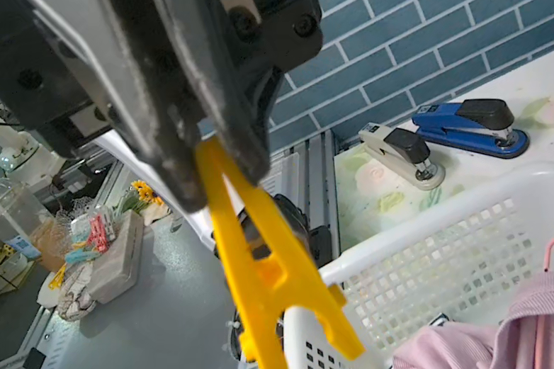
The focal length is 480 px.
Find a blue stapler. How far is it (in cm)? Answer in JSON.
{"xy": [472, 126], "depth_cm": 58.1}
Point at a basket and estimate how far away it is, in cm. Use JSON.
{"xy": [449, 265], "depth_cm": 41.6}
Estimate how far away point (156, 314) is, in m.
0.662
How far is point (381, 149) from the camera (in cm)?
65.9
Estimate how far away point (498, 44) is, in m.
0.722
